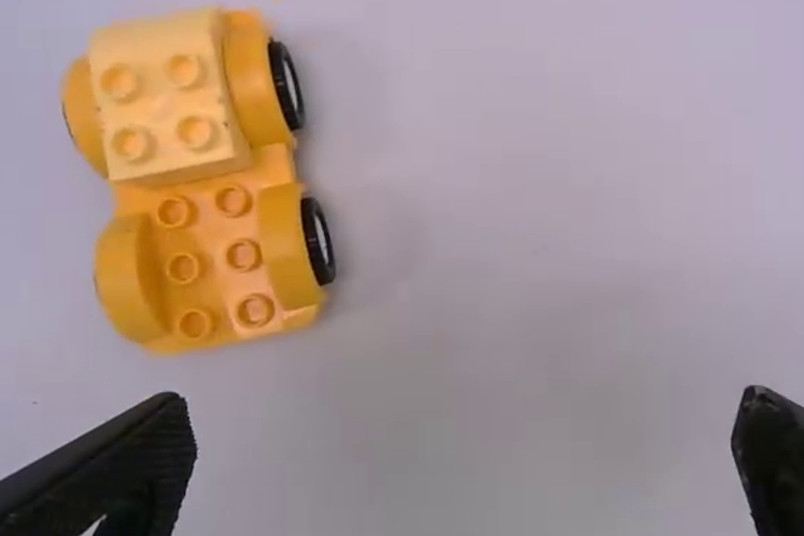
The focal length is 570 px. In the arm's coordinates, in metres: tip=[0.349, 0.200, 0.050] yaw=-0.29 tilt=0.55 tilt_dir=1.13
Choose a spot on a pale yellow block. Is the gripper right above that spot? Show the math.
Pale yellow block: at (166, 112)
Spot straight below the gripper: (438, 349)
Error right in the picture ≈ -0.070 m
Error up in the picture ≈ 0.067 m
Picture right, in the arm's axes = (cos(yaw), sin(yaw)) = (cos(-0.29), sin(-0.29)) = (0.958, -0.286)
Picture up, in the arm's axes = (-sin(yaw), cos(yaw)) = (0.286, 0.958)
Move = error right · picture right + error up · picture up = -0.070 · (0.958, -0.286) + 0.067 · (0.286, 0.958) = (-0.048, 0.084) m
New position = tip + move = (0.349, 0.200) + (-0.048, 0.084) = (0.301, 0.284) m
Distance to move = √((-0.048)² + 0.084²) = 0.097 m
Lined up (within 0.02 m)? 0.097 ≥ 0.02, so no
